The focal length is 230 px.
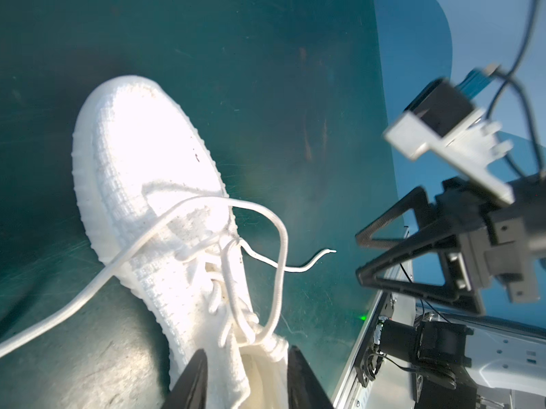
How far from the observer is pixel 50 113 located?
11.1cm

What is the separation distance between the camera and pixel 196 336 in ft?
0.41

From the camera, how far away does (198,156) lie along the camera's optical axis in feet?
0.47

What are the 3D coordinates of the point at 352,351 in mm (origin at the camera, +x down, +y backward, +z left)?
(241, -402, -137)

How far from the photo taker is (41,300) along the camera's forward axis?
10.3 centimetres

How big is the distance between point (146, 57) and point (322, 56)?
9.77 inches

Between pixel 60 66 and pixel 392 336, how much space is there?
570mm

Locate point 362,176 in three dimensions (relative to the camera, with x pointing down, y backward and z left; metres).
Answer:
(-0.044, -0.435, -0.156)

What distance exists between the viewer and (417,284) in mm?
187

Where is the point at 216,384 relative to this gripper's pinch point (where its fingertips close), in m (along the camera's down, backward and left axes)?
(0.035, -0.028, 0.020)

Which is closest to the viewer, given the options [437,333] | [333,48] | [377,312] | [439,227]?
[439,227]

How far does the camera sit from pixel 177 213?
0.13m

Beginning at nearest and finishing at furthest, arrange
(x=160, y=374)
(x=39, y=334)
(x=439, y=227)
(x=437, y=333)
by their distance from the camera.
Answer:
(x=39, y=334) → (x=160, y=374) → (x=439, y=227) → (x=437, y=333)

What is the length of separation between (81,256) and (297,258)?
215mm

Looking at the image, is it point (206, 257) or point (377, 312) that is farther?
point (377, 312)

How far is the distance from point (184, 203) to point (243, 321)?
0.238ft

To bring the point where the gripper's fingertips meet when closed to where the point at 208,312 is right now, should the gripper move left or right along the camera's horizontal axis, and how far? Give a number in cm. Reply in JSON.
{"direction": "left", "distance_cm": 2.6}

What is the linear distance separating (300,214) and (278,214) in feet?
0.14

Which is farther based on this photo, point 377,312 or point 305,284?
point 377,312

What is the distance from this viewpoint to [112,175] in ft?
0.34

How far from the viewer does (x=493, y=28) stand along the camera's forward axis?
1.470 feet

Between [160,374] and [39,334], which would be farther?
[160,374]

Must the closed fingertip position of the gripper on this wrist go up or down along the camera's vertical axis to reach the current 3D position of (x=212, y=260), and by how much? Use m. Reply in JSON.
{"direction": "up", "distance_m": 0.026}

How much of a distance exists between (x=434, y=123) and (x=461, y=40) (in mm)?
420

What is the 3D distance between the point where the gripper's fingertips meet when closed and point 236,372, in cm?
4.2

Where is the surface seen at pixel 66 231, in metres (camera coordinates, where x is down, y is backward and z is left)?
(0.014, -0.113, 0.114)

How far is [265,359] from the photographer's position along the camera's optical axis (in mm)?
137
